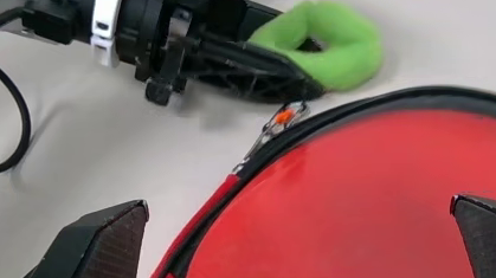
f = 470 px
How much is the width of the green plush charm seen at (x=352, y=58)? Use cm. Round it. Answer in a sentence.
A grasp on the green plush charm seen at (x=352, y=58) requires a jaw opening of about 6 centimeters.
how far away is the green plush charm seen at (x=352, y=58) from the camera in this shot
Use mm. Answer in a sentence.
Measured from the camera, the green plush charm seen at (x=352, y=58) is 256 millimeters away.
